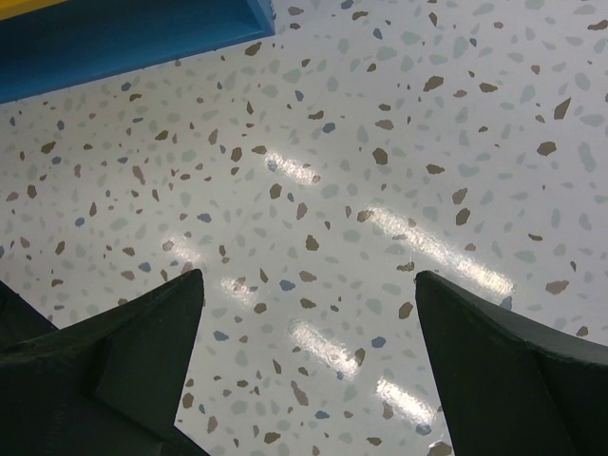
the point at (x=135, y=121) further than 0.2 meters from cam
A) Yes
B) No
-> A)
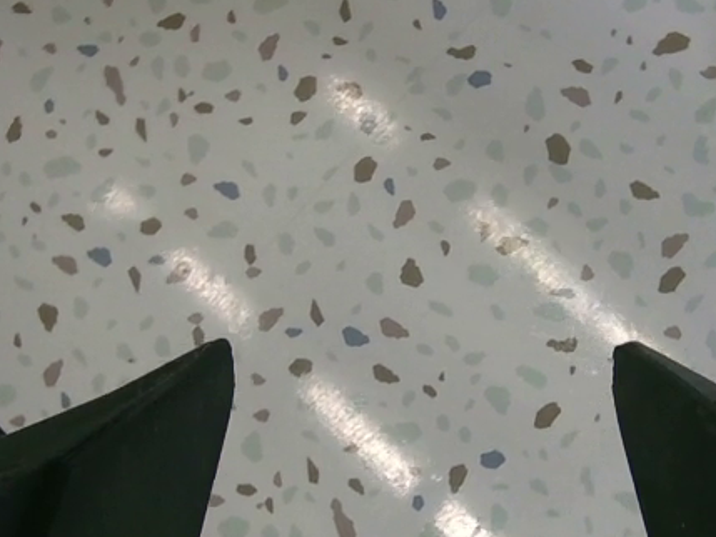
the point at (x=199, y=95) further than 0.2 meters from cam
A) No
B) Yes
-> B)
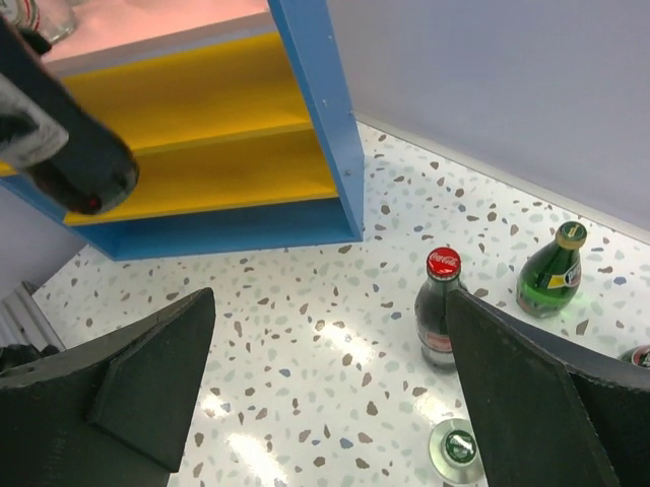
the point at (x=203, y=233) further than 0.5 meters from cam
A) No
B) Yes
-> B)
